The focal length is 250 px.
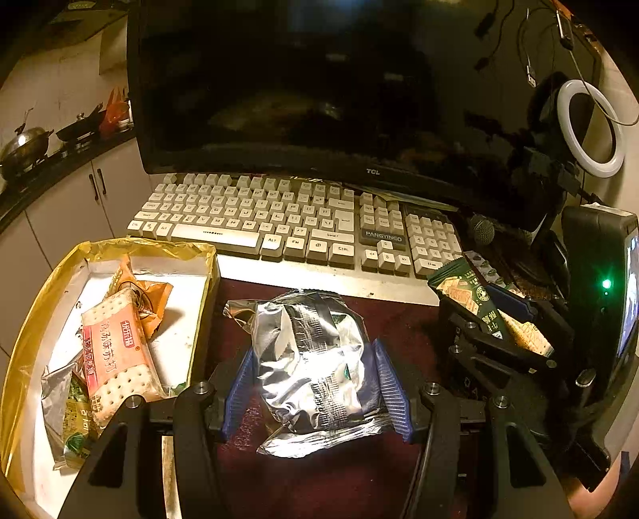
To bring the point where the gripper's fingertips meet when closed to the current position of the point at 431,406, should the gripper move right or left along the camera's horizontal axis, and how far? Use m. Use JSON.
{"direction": "right", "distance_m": 0.039}

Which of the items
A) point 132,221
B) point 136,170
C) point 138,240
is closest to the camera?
point 138,240

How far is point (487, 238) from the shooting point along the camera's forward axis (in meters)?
0.329

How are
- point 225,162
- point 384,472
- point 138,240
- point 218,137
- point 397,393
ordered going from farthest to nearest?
point 225,162 > point 218,137 > point 138,240 > point 384,472 > point 397,393

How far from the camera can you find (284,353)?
103 mm

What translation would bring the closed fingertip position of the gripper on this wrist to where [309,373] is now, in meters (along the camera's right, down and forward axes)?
(-0.003, 0.007, -0.032)

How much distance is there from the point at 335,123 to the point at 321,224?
0.443 feet

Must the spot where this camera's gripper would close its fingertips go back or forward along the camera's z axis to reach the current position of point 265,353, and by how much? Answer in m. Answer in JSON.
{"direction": "back", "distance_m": 0.026}

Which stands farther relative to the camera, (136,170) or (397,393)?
(136,170)

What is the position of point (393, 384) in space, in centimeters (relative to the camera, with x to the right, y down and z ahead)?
(3.0, 4.2, 8.4)

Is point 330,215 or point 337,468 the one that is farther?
point 330,215

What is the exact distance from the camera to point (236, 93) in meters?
0.233

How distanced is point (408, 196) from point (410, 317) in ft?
0.623

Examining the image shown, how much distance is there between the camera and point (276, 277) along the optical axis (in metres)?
0.243

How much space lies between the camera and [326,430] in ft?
0.303

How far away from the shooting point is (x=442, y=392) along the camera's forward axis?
0.071m

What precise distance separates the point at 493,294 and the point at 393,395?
0.153m

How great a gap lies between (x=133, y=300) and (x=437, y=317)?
28.3 centimetres

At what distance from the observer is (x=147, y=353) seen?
0.125 metres

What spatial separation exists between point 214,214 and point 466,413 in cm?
28.9

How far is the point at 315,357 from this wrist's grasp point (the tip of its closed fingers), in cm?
2.8

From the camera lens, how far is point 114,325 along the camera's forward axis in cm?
13.2

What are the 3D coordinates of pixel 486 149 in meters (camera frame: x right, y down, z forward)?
(0.247, -0.182, 0.257)

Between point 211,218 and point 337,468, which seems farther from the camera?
point 211,218

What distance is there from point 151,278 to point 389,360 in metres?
0.238

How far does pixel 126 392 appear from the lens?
101mm

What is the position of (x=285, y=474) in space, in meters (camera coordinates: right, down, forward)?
(-0.020, 0.128, 0.118)
